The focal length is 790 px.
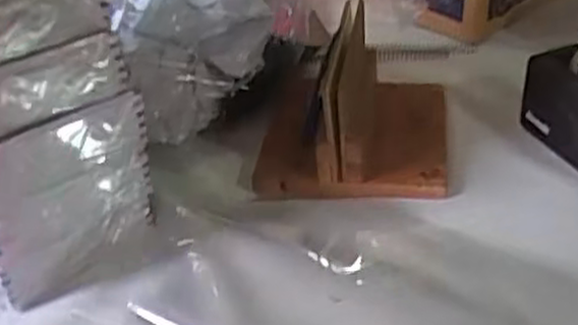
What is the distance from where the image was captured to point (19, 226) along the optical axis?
0.687 meters

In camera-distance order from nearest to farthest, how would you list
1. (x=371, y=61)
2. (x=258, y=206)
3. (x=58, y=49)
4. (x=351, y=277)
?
(x=58, y=49) < (x=351, y=277) < (x=258, y=206) < (x=371, y=61)

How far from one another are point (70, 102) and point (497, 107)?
50.4 cm

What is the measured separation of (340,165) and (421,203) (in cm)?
9.1

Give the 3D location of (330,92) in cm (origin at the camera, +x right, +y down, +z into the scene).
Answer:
(4.1, -6.9, 78.5)

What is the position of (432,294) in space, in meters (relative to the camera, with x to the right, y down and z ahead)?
(0.127, 0.117, 0.688)

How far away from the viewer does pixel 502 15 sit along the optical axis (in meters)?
1.063

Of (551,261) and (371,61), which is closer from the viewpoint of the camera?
(551,261)

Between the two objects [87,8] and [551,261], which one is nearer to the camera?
[87,8]

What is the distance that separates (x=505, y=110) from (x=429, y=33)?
0.163 meters

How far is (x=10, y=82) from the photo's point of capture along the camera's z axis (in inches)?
24.10

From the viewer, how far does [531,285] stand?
68.5cm

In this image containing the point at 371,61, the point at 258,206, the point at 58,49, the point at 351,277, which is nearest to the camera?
the point at 58,49

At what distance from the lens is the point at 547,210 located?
76.1 centimetres

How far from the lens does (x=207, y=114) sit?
883 millimetres

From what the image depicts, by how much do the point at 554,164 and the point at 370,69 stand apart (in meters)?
0.238

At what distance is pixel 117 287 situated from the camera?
0.716 meters

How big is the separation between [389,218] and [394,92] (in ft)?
0.663

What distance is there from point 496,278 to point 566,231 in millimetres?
96

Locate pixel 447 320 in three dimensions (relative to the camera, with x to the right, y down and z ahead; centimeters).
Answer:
(13.5, 13.4, 65.8)

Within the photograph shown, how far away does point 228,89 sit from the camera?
89.0cm

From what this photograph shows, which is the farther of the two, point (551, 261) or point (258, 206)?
point (258, 206)

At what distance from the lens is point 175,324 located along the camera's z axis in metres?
0.681
